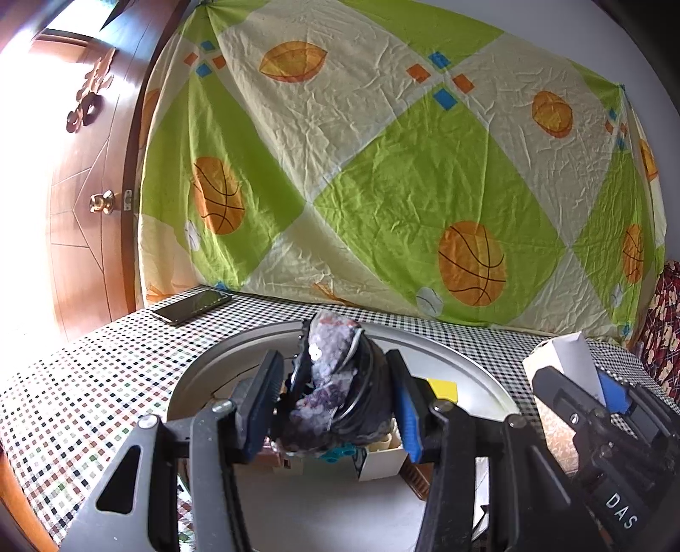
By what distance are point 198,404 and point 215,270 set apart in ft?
1.23

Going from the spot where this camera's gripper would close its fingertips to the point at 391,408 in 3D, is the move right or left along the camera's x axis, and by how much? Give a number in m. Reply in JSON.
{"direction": "right", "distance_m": 0.025}

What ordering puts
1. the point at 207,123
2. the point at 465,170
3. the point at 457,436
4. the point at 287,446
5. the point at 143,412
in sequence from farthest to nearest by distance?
the point at 207,123 > the point at 465,170 > the point at 143,412 > the point at 287,446 > the point at 457,436

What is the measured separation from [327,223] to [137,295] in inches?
21.31

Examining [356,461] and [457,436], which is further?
[356,461]

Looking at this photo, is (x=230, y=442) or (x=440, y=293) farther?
(x=440, y=293)

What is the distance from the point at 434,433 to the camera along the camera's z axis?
6.9 cm

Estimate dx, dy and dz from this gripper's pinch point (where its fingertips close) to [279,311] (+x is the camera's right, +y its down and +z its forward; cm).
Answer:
(-9.6, 0.5, 33.9)

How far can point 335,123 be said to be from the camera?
392 mm

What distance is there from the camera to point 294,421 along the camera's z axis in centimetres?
8.8

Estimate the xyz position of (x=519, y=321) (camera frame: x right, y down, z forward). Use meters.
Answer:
(0.396, 0.066, 0.446)

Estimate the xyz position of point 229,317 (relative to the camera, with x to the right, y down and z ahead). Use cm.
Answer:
(-17.4, 4.7, 41.6)

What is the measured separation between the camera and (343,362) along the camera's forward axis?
10.1 centimetres

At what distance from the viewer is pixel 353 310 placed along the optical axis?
500 mm

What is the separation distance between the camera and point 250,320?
1.371ft

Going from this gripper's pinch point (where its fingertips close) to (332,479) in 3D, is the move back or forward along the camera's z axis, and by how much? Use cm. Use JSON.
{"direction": "forward", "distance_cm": 2.5}

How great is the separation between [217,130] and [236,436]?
55.2cm

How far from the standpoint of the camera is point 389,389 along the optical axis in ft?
0.33

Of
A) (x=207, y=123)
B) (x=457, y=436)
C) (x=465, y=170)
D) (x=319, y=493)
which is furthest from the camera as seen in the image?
(x=207, y=123)

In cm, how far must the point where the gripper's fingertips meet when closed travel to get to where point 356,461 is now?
9.7

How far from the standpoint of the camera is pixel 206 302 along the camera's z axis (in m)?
0.45

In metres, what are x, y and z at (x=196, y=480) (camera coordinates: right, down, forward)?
(-0.033, 0.046, 0.043)

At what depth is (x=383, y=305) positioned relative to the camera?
1.655ft

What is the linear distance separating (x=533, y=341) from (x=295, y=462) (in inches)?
20.84

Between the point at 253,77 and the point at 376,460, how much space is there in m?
0.62

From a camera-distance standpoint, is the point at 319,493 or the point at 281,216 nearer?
the point at 319,493

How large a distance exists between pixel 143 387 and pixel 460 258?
1.680 ft
